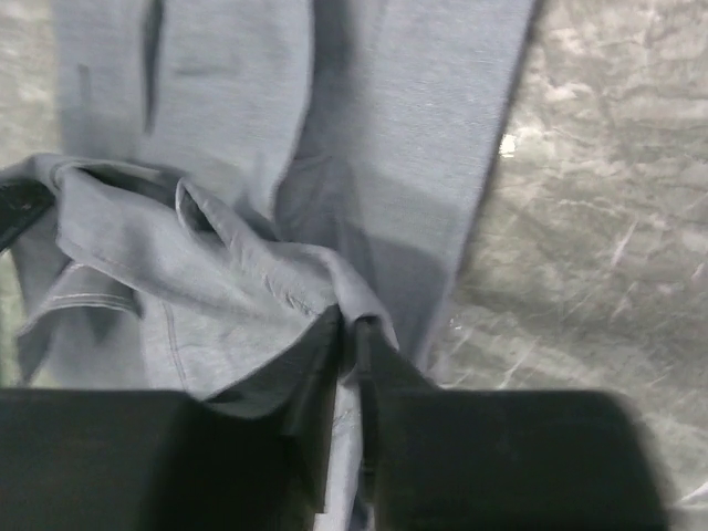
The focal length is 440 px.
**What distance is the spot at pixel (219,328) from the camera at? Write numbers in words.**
two hundred sixteen millimetres

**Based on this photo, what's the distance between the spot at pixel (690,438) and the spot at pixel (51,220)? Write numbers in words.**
two hundred seventy-seven millimetres

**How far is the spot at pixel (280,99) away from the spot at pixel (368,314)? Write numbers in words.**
one hundred five millimetres

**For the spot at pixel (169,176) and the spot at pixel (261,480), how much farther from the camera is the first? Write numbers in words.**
one hundred fifty-nine millimetres

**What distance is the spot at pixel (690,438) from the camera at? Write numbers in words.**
thirty-two millimetres

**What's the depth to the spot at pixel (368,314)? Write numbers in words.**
one hundred thirty-six millimetres

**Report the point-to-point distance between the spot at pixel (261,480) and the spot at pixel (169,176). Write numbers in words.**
one hundred ninety-five millimetres

